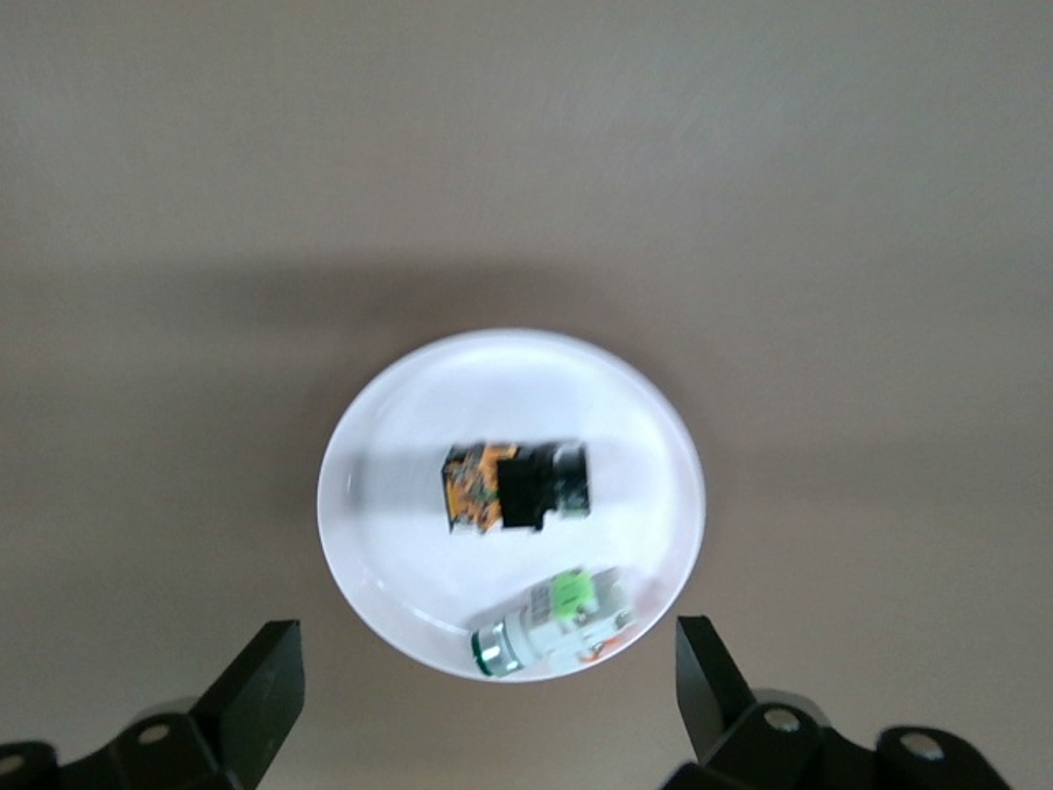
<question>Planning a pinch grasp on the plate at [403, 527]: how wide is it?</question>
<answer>18.5 centimeters</answer>
